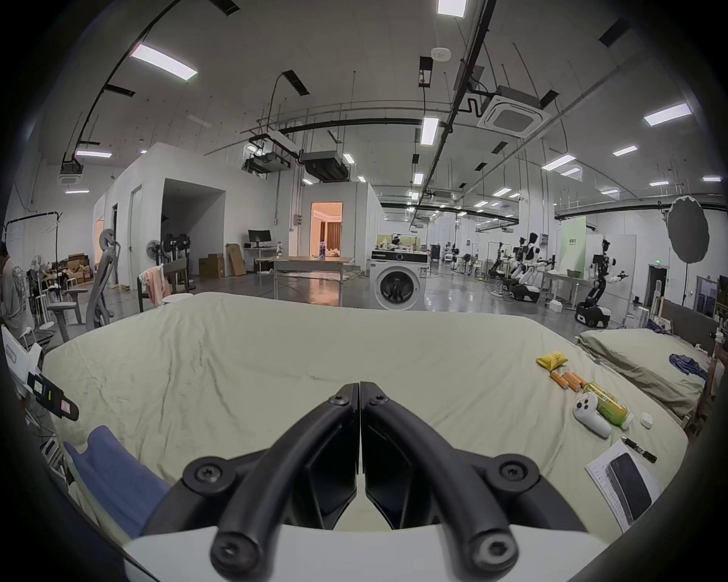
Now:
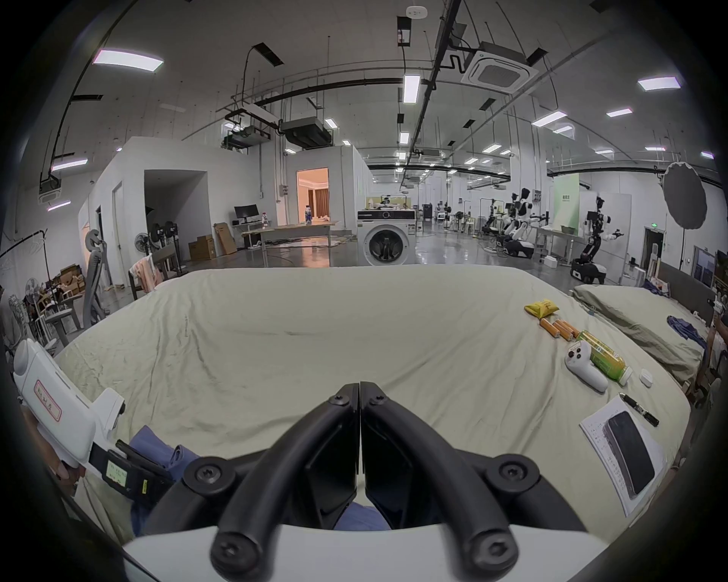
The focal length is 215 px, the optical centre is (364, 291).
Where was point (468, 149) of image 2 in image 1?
[479, 191]
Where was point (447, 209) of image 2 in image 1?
[455, 251]
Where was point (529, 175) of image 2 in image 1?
[537, 219]
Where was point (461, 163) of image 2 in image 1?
[471, 206]
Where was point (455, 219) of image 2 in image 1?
[463, 262]
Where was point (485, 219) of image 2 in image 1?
[492, 263]
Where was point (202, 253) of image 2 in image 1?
[211, 271]
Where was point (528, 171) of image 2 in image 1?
[536, 215]
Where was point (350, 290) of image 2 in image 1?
[368, 335]
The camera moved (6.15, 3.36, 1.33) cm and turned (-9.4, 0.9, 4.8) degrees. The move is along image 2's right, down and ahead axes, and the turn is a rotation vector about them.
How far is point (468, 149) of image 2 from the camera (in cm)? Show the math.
Match in image 1: (479, 191)
Lens distortion: too large to triangulate
Depth by eye ≈ 651.1 cm
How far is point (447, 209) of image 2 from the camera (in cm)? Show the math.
Match in image 1: (455, 251)
Lens distortion: too large to triangulate
Depth by eye ≈ 679.6 cm
